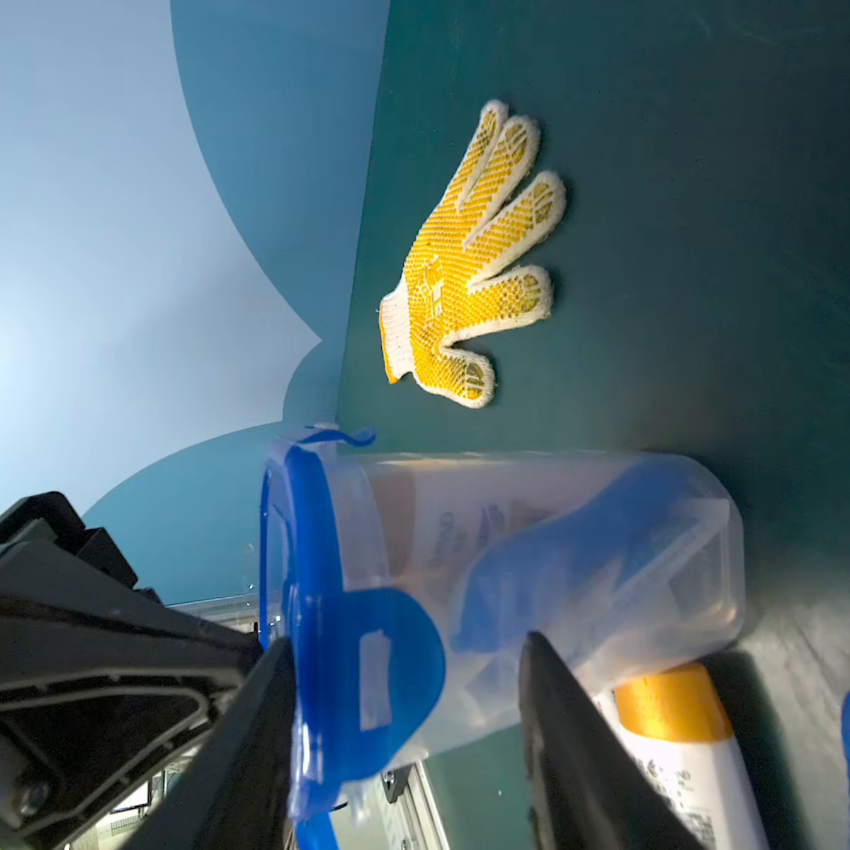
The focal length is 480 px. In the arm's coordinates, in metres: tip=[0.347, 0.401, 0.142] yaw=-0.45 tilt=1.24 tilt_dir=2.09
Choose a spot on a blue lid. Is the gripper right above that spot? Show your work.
Blue lid: at (365, 635)
Spot straight below the gripper: (420, 666)
Gap right in the picture ≈ -0.003 m
Gap up in the picture ≈ 0.006 m
Picture right, in the arm's axes = (cos(yaw), sin(yaw)) = (cos(-0.45), sin(-0.45)) = (0.900, -0.435)
Picture up, in the arm's axes = (-sin(yaw), cos(yaw)) = (0.435, 0.900)
Move = gap right × picture right + gap up × picture up = -0.003 × (0.900, -0.435) + 0.006 × (0.435, 0.900) = (0.000, 0.007) m
Goal = tip + move = (0.347, 0.401) + (0.000, 0.007) = (0.347, 0.408) m
Distance to move = √(0.000² + 0.007²) = 0.007 m
Lined up (within 0.02 m)? 0.007 < 0.02, so yes
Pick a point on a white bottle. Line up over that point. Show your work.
White bottle: at (662, 712)
Spot straight below the gripper: (420, 666)
Gap right in the picture ≈ -0.026 m, ignoring height (the point only appears right of the landing spot because of the viewpoint)
Gap up in the picture ≈ -0.037 m
Picture right, in the arm's axes = (cos(yaw), sin(yaw)) = (cos(-0.45), sin(-0.45)) = (0.900, -0.435)
Picture up, in the arm's axes = (-sin(yaw), cos(yaw)) = (0.435, 0.900)
Move = gap right × picture right + gap up × picture up = -0.026 × (0.900, -0.435) + (-0.037) × (0.435, 0.900) = (-0.039, -0.022) m
Goal = tip + move = (0.347, 0.401) + (-0.039, -0.022) = (0.308, 0.379) m
Distance to move = √((-0.039)² + (-0.022)²) = 0.045 m
Lined up before the move (within 0.02 m)? 0.045 ≥ 0.02, so no
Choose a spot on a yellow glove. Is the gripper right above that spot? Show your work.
Yellow glove: at (455, 299)
Spot straight below the gripper: (420, 666)
Gap right in the picture ≈ -0.189 m, ignoring height (the point only appears right of the landing spot because of the viewpoint)
Gap up in the picture ≈ 0.138 m
Picture right, in the arm's axes = (cos(yaw), sin(yaw)) = (cos(-0.45), sin(-0.45)) = (0.900, -0.435)
Picture up, in the arm's axes = (-sin(yaw), cos(yaw)) = (0.435, 0.900)
Move = gap right × picture right + gap up × picture up = -0.189 × (0.900, -0.435) + 0.138 × (0.435, 0.900) = (-0.110, 0.206) m
Goal = tip + move = (0.347, 0.401) + (-0.110, 0.206) = (0.237, 0.607) m
Distance to move = √((-0.110)² + 0.206²) = 0.234 m
Lined up (within 0.02 m)? 0.234 ≥ 0.02, so no
